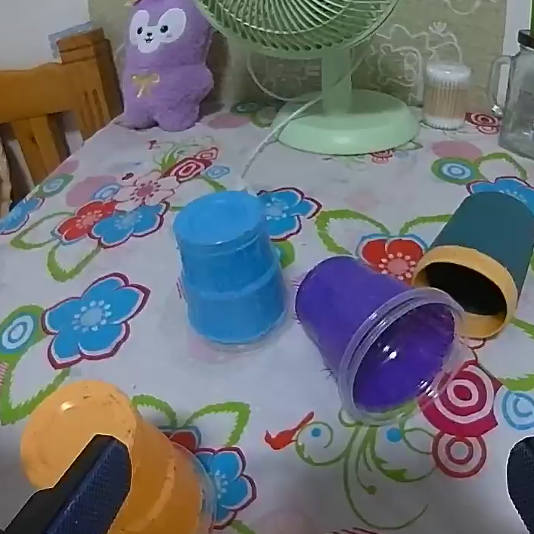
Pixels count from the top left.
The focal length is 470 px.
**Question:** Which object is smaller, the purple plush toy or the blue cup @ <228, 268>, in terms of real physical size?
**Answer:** the blue cup

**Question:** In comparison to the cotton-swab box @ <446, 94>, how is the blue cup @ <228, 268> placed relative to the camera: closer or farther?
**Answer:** closer

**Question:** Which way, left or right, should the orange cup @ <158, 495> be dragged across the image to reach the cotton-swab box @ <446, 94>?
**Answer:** right

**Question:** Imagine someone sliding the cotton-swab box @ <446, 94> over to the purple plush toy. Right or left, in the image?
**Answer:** left

